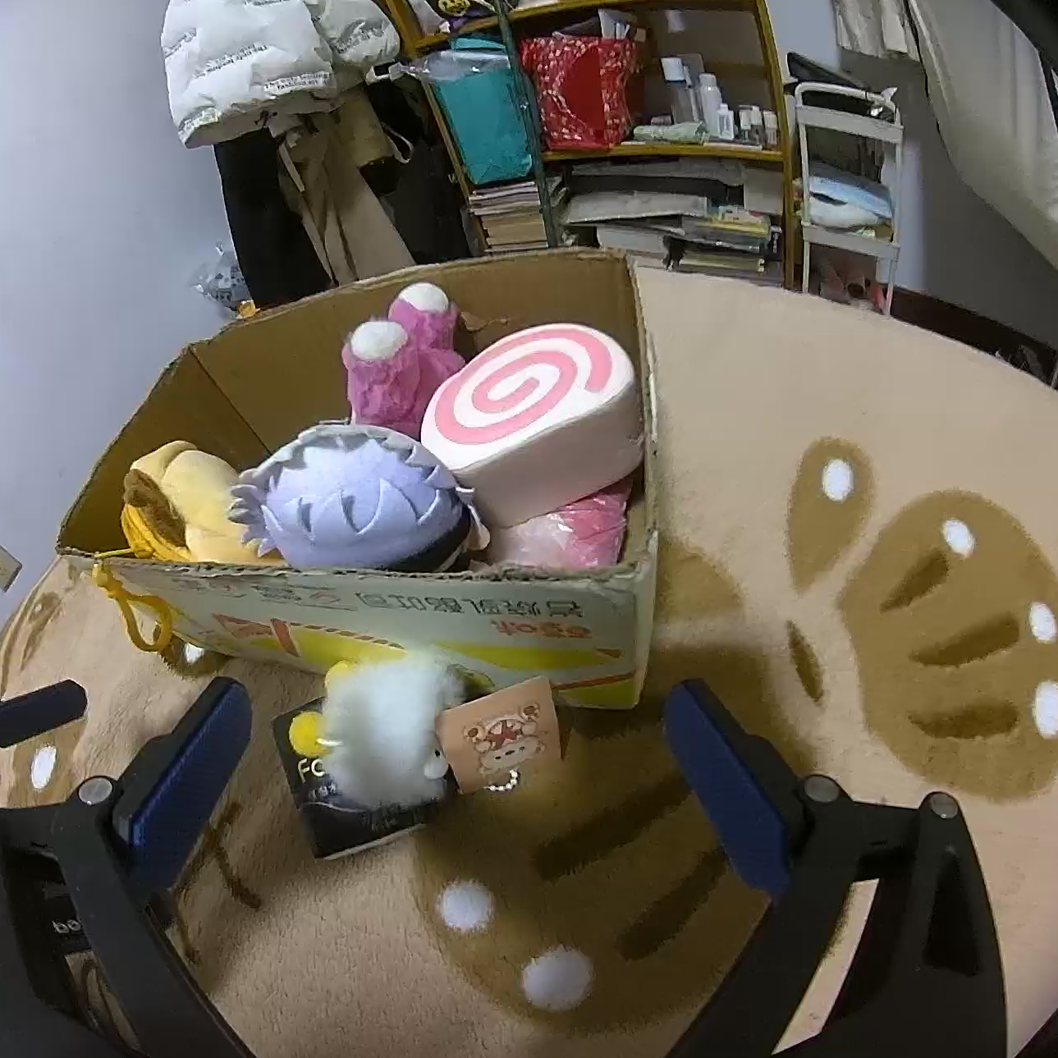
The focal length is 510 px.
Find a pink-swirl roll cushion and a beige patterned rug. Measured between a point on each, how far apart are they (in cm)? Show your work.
Pink-swirl roll cushion: at (535, 421), depth ≈ 16.2 cm
Beige patterned rug: at (831, 380), depth ≈ 23.9 cm
Offset in the image plane ≈ 21.3 cm
Depth offset = 23.9 - 16.2 = 7.7 cm
Straight-line distance = √(offset in the image plane² + depth offset²) = √(21.3² + 7.7²) = 22.6 cm
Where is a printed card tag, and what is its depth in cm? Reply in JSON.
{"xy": [502, 733], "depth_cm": 16.0}
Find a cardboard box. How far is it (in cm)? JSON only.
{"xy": [428, 626], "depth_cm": 13.6}
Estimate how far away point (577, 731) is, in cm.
18.3
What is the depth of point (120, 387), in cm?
98.9
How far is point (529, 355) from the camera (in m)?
0.173
